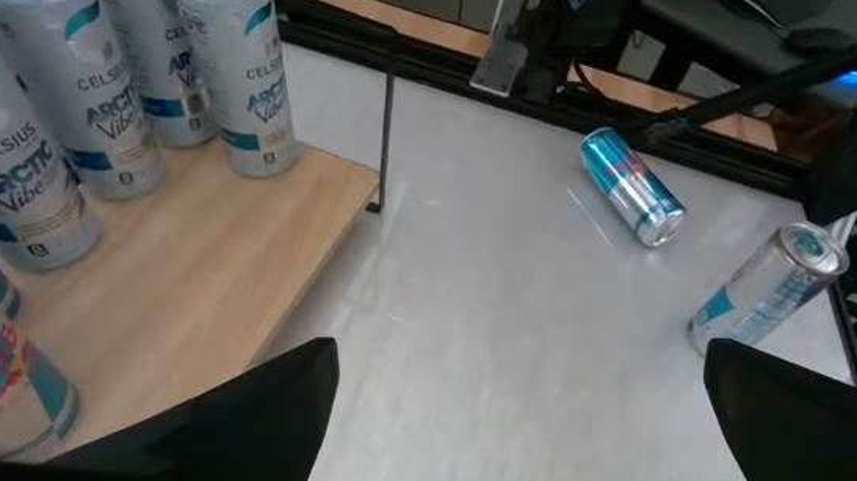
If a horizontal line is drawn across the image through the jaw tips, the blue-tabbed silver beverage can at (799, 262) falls above it.
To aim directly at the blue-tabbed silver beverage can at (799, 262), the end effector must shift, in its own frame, down.
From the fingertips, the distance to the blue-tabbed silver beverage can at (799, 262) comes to 34cm.
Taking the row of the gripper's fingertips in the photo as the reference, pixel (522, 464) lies below it.
